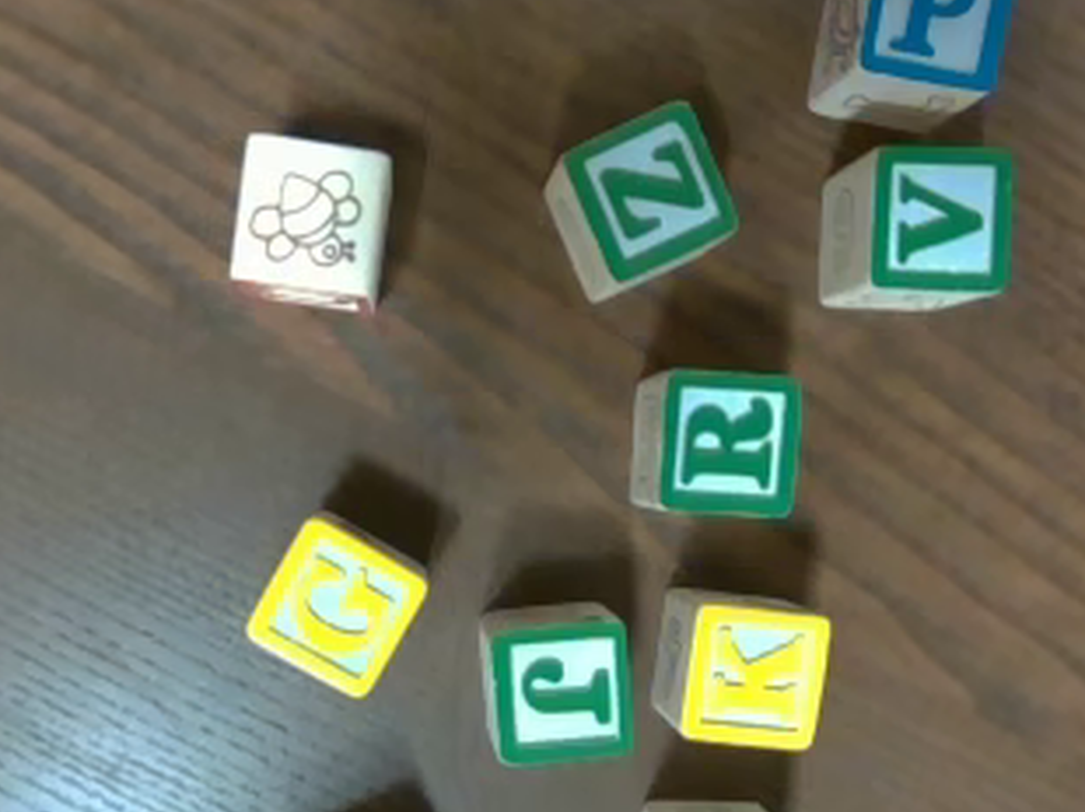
What's the yellow cube near x=341, y=603's width?
A) 0.05 m
B) 0.03 m
B
